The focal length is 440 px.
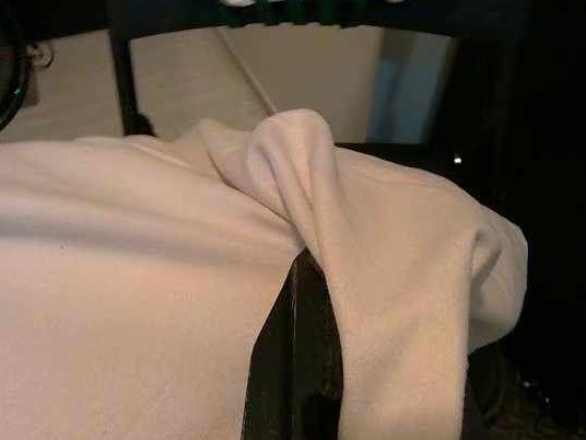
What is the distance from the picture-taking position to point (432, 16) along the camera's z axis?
42.1 cm

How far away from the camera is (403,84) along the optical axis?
802 mm

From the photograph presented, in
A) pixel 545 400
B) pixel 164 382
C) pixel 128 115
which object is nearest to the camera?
pixel 164 382

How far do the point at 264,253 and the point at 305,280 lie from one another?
37 millimetres

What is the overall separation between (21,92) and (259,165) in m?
0.884

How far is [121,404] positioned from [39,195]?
0.063 m

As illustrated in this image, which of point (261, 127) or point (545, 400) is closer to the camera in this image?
point (261, 127)

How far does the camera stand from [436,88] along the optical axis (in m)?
0.818

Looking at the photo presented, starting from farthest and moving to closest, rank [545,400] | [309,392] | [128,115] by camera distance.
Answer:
[545,400]
[128,115]
[309,392]

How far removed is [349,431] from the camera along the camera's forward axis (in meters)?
0.065

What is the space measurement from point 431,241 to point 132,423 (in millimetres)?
70

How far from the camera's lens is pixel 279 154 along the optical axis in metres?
0.117

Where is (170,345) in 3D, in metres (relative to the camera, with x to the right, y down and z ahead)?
(-0.028, 0.028, 0.102)

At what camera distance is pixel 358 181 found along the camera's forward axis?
0.116 meters

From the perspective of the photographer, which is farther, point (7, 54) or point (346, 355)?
point (7, 54)

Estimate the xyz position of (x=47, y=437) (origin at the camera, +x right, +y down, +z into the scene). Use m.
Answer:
(-0.048, 0.042, 0.088)

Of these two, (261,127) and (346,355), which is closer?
(346,355)

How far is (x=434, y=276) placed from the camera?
78mm

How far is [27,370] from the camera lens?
97 mm

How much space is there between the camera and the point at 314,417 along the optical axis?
0.216 feet

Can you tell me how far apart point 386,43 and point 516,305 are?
708 millimetres

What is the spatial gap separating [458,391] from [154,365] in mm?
65

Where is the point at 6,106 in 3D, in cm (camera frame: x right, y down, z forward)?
(-52.2, -20.6, 79.3)
